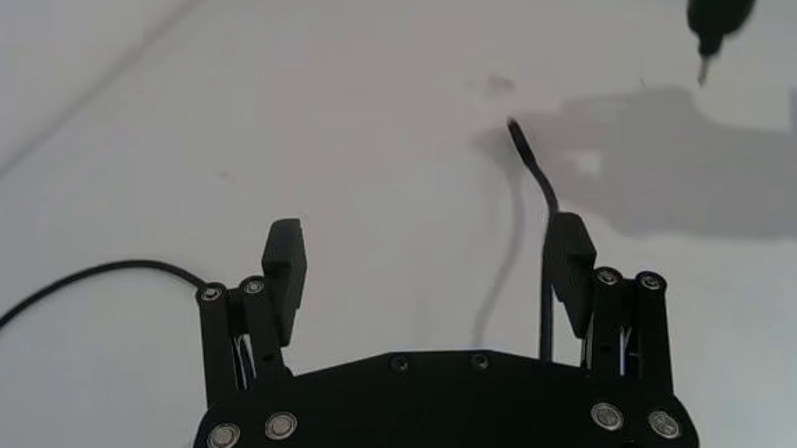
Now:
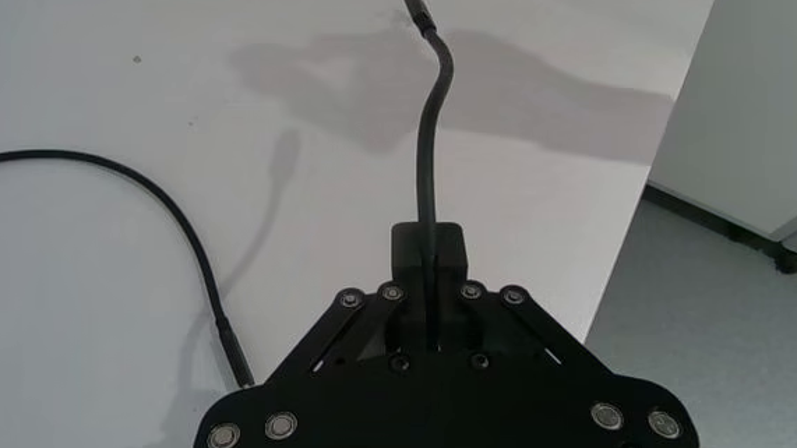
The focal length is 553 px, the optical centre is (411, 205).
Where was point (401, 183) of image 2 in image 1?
[491, 292]
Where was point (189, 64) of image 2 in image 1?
[267, 175]
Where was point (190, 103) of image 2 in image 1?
[265, 218]
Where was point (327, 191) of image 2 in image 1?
[401, 310]
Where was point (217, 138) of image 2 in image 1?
hidden
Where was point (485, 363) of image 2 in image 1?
on the gripper
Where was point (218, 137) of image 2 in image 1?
hidden
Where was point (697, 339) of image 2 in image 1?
out of view
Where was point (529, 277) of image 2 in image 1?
hidden
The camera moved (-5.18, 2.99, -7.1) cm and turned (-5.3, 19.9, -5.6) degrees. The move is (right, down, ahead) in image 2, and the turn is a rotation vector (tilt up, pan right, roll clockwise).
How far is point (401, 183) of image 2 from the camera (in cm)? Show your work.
Same point in image 1: (491, 292)
Lens distortion: small
Corrected for the turn = (491, 292) rotated by (5.3, -19.9, 5.6) degrees = (291, 238)
Disparity in x = 291 − 401 = -110 px
Pixels from centre = 291 − 411 = -120 px
Depth = (focal length × move right − pixels from centre × move ahead) ÷ disparity = (553 × (-5.18) − (-120) × (-7.1)) ÷ (-110) = (-2864.54 − 852) ÷ (-110) = -3716.54 ÷ (-110) = 33.8 cm
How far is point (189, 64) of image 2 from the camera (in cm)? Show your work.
Same point in image 1: (267, 175)
Lens distortion: small
Corrected for the turn = (267, 175) rotated by (5.3, -19.9, 5.6) degrees = (35, 86)
Disparity in x = 35 − 189 = -154 px
Pixels from centre = 35 − 411 = -376 px
Depth = (focal length × move right − pixels from centre × move ahead) ÷ disparity = (553 × (-5.18) − (-376) × (-7.1)) ÷ (-154) = (-2864.54 − 2669.6) ÷ (-154) = -5534.14 ÷ (-154) = 35.9 cm
